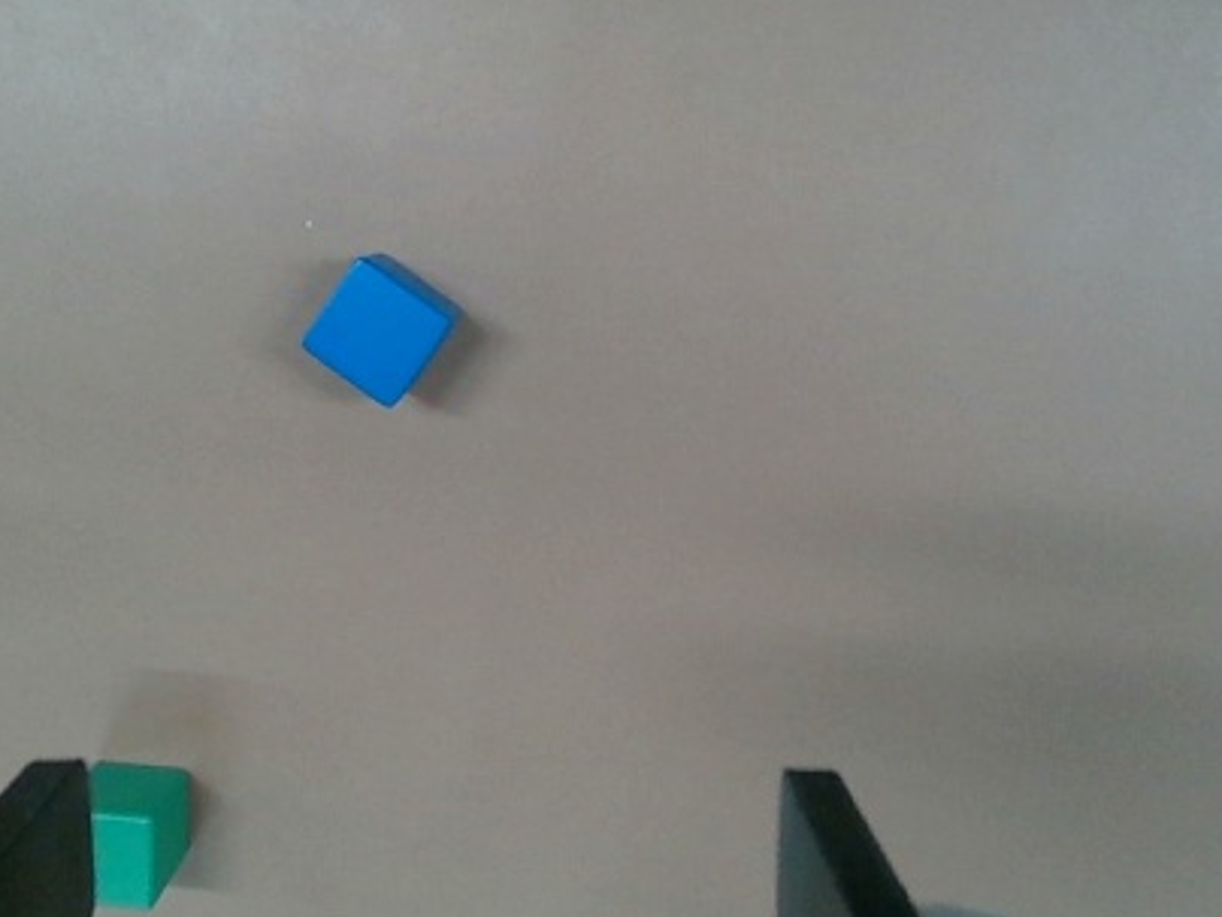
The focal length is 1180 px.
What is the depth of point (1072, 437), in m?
0.554
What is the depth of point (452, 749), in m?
0.595
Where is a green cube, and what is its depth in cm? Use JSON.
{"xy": [143, 803], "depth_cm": 57.1}
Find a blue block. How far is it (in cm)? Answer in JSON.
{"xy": [385, 319], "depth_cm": 51.4}
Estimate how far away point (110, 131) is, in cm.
55.8
